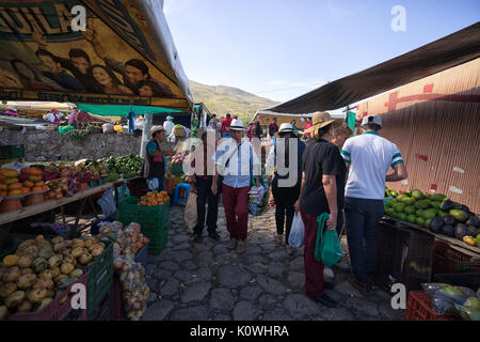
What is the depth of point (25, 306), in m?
1.794
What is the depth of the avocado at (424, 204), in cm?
376.7
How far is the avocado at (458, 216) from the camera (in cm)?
334.6
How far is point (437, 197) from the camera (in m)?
3.893
